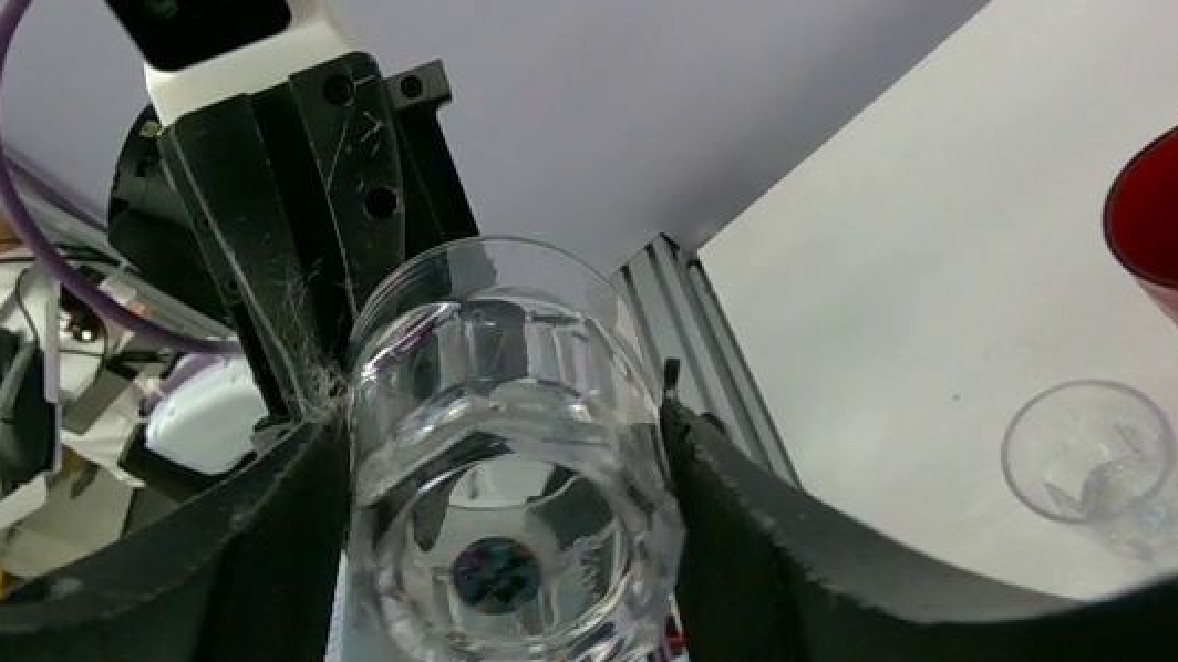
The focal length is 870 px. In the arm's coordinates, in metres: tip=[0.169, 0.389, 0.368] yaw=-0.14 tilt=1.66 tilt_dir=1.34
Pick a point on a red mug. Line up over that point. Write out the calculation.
Red mug: pixel (1168, 202)
Going straight down, the gripper lands at: (505, 424)
Gap right in the image ~ 0.128 m
Gap up in the image ~ 0.220 m
Image right, in the arm's axes = (cos(yaw), sin(yaw)) = (cos(-0.14), sin(-0.14)) = (0.990, -0.140)
Image up, in the arm's axes = (-sin(yaw), cos(yaw)) = (0.140, 0.990)
Move = gap right * image right + gap up * image up = 0.128 * (0.990, -0.140) + 0.220 * (0.140, 0.990) = (0.158, 0.200) m
Goal = tip + move = (0.169, 0.389) + (0.158, 0.200) = (0.327, 0.589) m
Length of the move = sqrt(0.158**2 + 0.200**2) = 0.255 m
Lined up before moving (within 0.02 m)? 0.255 >= 0.02, so no
